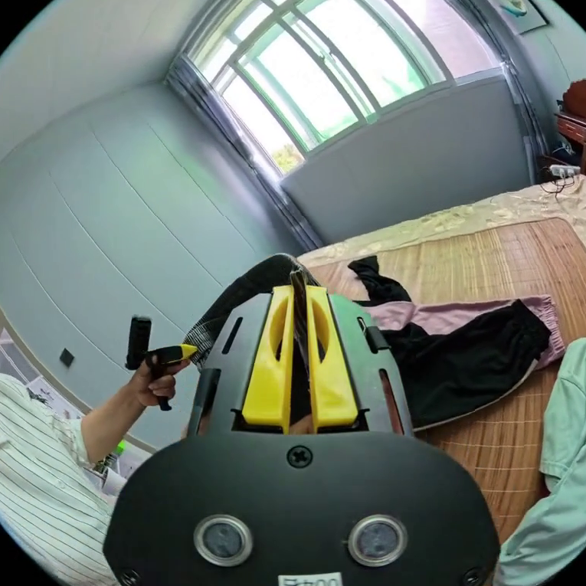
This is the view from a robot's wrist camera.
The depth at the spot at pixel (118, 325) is 5.1ft.
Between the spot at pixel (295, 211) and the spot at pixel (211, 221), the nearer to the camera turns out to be the spot at pixel (211, 221).
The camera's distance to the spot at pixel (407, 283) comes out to 3.3ft.
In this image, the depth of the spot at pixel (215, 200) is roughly 7.6ft.
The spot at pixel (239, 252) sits 8.2ft from the camera.
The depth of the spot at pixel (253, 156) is 7.8ft.
